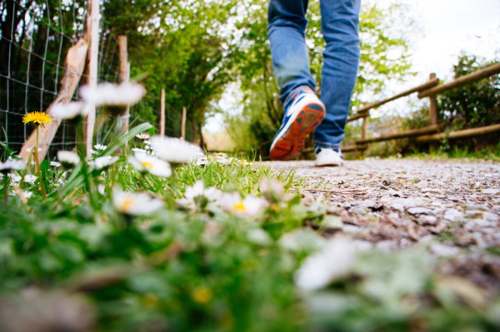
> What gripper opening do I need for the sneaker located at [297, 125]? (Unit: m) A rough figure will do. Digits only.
0.1
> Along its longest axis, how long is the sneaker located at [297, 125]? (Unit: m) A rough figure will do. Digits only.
0.3
